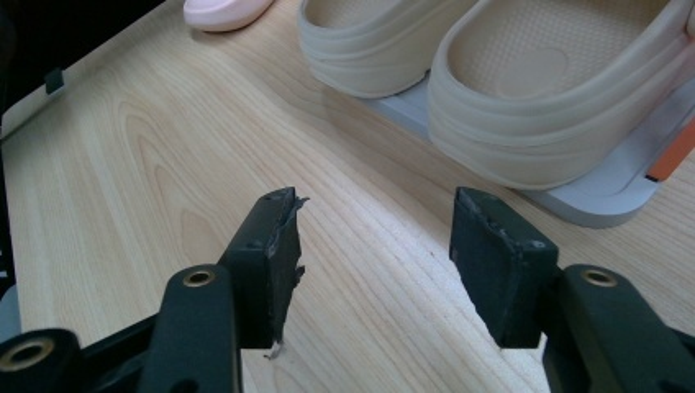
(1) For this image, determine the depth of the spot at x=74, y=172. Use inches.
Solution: 12.0
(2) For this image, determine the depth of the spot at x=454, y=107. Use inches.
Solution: 5.9
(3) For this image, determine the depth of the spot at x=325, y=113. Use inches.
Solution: 10.0
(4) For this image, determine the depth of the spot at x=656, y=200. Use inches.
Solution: 6.4
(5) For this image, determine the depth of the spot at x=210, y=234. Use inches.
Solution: 8.9
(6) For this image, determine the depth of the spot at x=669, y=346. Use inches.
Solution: 2.1
